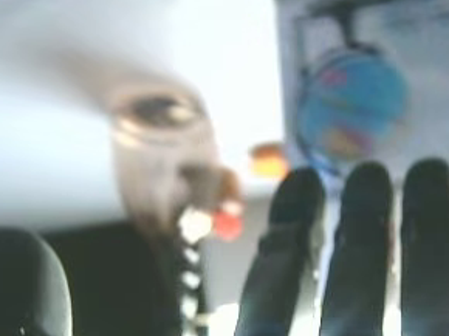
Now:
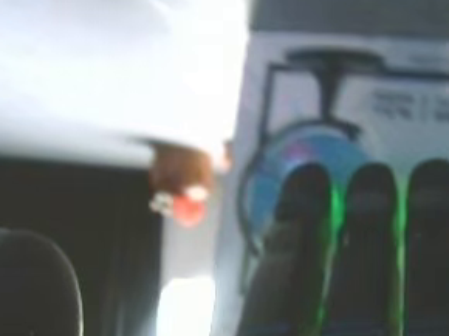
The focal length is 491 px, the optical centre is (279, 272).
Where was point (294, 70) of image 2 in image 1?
[315, 16]
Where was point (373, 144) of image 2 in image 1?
[394, 58]
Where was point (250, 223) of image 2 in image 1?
[308, 144]
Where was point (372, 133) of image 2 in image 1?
[390, 49]
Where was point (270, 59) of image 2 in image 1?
[294, 14]
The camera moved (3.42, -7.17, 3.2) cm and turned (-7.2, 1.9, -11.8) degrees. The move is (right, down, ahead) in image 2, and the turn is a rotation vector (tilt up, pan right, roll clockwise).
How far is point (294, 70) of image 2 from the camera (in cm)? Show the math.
Match in image 1: (315, 16)
Lens distortion: small
Without the rotation = (315, 16) rotated by (7.2, -1.9, 11.8) degrees = (363, -54)
Disparity in y = -54 - 70 = -124 px
Pixels from centre = -54 - 272 = -326 px
Depth = (focal length * move down - pixels from centre * move ahead) / disparity = (491 * (-7.17) - (-326) * 3.2) / (-124) = (-3520.47 - (-1043.2)) / (-124) = -2477.27 / (-124) = 20.0 cm
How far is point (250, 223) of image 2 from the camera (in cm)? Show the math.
Match in image 1: (308, 144)
Lens distortion: small
Without the rotation = (308, 144) rotated by (7.2, -1.9, 11.8) degrees = (326, 84)
Disparity in y = 84 - 223 = -139 px
Pixels from centre = 84 - 272 = -188 px
Depth = (focal length * move down - pixels from centre * move ahead) / disparity = (491 * (-7.17) - (-188) * 3.2) / (-139) = (-3520.47 - (-601.6)) / (-139) = -2918.87 / (-139) = 21.0 cm
